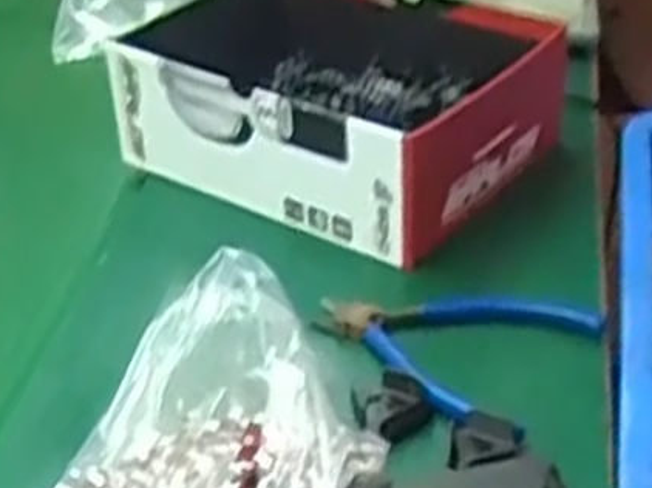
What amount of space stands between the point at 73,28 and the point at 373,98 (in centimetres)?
35.0

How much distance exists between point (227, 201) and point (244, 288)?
29.1cm

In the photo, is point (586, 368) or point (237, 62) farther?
point (237, 62)

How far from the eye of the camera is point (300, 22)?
96.0cm

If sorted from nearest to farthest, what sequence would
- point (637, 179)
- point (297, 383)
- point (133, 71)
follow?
point (297, 383), point (133, 71), point (637, 179)

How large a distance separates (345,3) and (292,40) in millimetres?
58

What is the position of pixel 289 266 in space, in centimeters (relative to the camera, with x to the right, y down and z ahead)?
(-2.3, 1.4, 76.4)

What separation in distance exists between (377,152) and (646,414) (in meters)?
0.212

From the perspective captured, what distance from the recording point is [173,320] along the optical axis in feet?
1.648

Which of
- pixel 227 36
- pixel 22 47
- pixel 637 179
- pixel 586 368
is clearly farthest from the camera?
pixel 22 47

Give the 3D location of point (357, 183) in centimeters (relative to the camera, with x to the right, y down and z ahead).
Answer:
(1.9, -3.6, 70.7)

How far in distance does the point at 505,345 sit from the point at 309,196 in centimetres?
15.2

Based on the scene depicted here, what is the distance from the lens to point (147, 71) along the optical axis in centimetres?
77.5

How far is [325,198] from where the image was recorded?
729 mm

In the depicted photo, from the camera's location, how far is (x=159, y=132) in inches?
31.07

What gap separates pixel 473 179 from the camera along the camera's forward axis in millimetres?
743

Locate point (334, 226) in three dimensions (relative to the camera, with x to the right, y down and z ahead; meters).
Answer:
(0.005, -0.011, 0.730)

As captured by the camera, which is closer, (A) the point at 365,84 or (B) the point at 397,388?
(B) the point at 397,388

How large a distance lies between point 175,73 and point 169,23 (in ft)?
0.815

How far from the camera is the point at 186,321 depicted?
0.496 metres

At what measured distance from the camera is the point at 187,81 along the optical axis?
756 mm

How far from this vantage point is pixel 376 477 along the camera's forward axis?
1.699 ft

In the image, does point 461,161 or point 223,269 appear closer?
point 223,269
